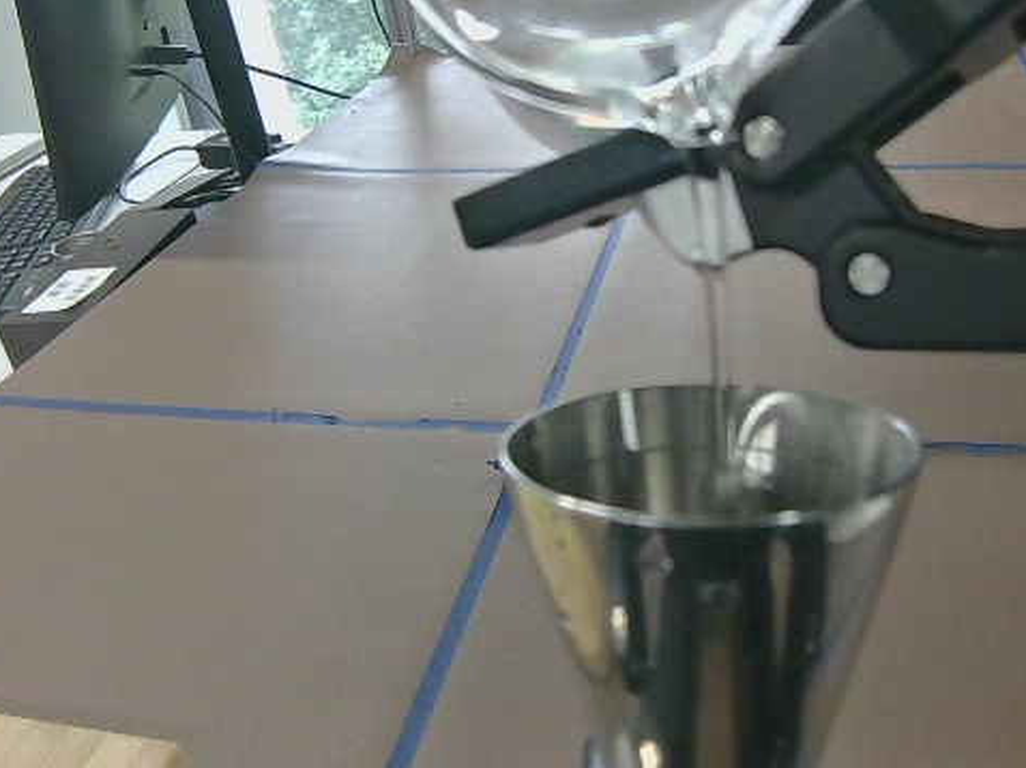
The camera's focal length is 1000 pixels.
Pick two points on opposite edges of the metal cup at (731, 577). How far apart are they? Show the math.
Real size ~ 6.6 cm
Edge pixels: (544, 577), (881, 577)
Size in pixels = 881 - 544 = 337 px
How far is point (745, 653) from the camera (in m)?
0.185
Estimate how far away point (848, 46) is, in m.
0.132
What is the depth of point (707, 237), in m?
0.154
